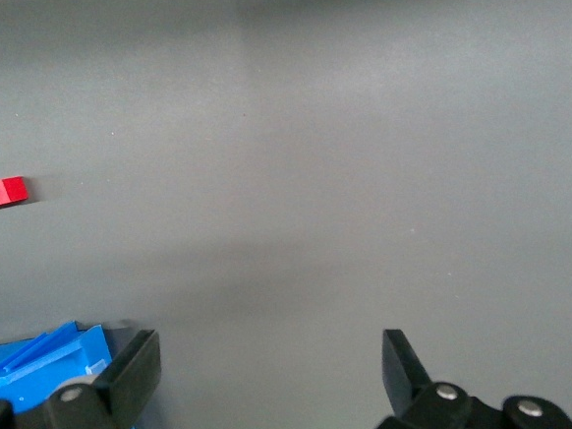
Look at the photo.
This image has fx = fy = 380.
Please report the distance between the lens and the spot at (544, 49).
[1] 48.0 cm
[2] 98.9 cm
[1]

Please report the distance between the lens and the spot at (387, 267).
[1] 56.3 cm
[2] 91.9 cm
[1]

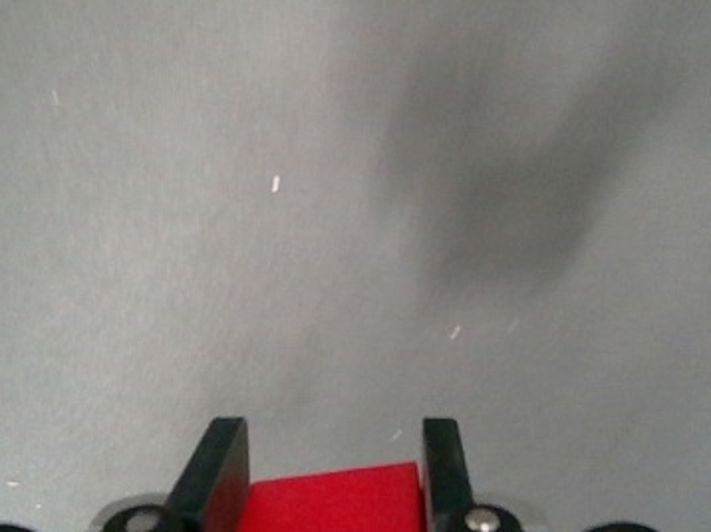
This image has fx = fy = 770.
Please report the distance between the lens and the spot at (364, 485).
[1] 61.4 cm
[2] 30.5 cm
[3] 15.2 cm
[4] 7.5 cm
[3]

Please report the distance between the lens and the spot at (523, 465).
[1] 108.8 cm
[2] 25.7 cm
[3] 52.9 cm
[2]

